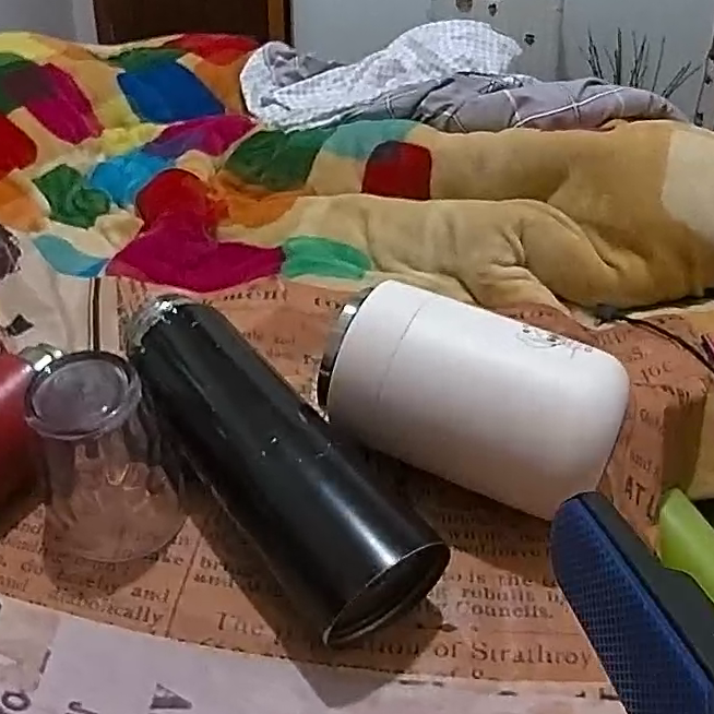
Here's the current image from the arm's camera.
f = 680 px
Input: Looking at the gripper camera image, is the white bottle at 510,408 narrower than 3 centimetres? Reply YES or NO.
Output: NO
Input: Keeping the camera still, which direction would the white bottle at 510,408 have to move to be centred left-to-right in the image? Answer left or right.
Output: left
